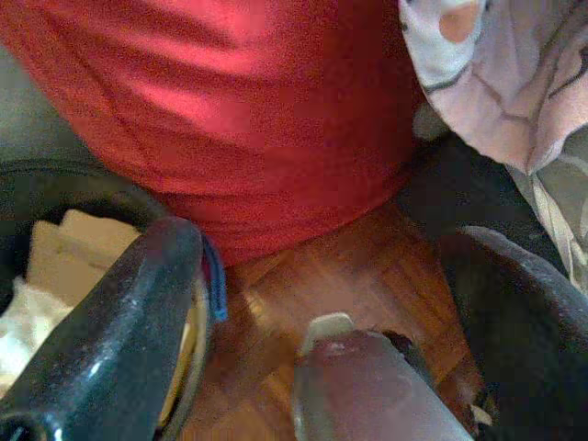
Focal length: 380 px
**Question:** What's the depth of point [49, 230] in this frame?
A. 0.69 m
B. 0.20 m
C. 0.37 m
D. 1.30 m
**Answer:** C

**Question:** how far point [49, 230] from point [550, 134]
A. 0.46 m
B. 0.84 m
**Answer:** A

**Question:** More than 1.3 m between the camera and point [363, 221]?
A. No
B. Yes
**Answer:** A

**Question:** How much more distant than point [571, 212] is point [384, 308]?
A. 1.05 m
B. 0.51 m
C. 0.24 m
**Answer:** C

